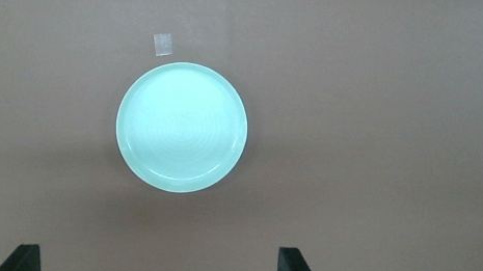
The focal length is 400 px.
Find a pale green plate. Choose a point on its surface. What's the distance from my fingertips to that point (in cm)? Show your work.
Where the fingertips would meet: at (159, 256), depth ≈ 16.4 cm
Pale green plate: at (180, 115), depth ≈ 58.1 cm
Ahead = object depth - fingertip depth = 58.1 - 16.4 = 41.7 cm
Right of the fingertips ≈ 0.3 cm
Down from the fingertips ≈ -4.6 cm
Straight-line distance = √(ahead² + right² + down²) = √(41.7² + 0.3² + (-4.6)²) = 42.0 cm
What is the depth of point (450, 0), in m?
0.585
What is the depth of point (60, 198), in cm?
58.3
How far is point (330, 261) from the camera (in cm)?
60.6
